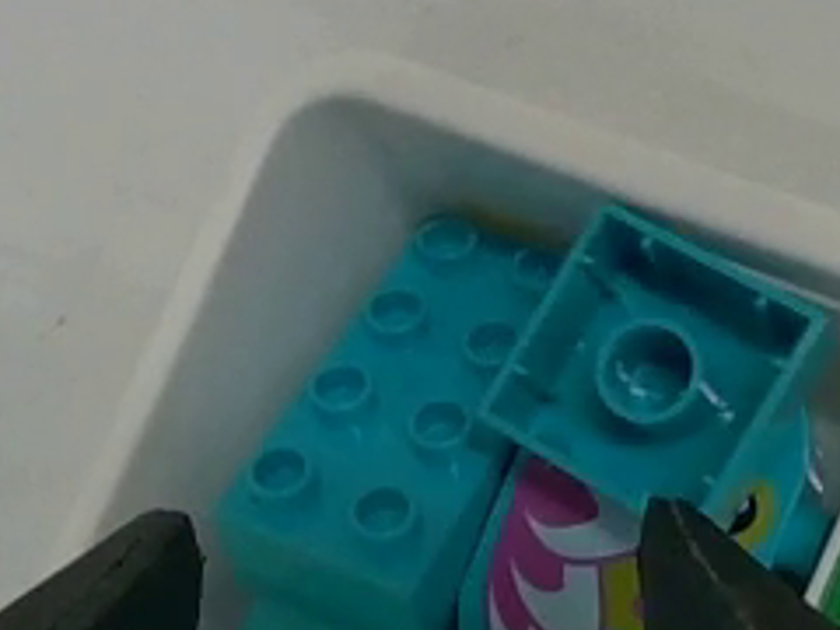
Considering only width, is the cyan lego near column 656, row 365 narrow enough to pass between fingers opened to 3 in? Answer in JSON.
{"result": true}
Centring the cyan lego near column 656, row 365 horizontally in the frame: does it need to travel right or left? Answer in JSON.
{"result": "left"}
